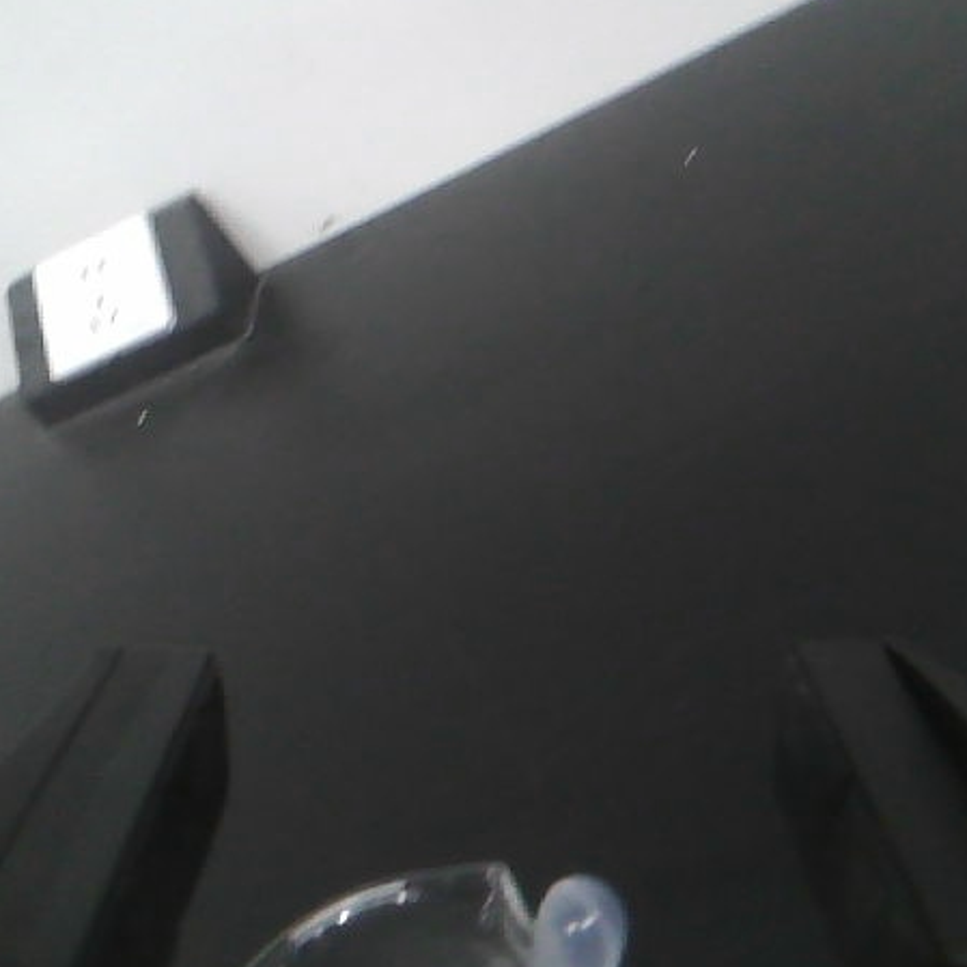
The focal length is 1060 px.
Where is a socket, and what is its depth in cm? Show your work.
Pixel: (151, 289)
Endpoints: (19, 353), (238, 253)
Span in pixels = √((238 - 19)² + (353 - 253)²) = 241 px
Actual span ≈ 14.5 cm
Depth = focal length × actual span / span in pixels = 1060 × 14.5 / 241 = 63.8 cm
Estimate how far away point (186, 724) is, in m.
0.099
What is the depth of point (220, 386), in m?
0.585
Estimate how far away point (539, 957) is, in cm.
23.1
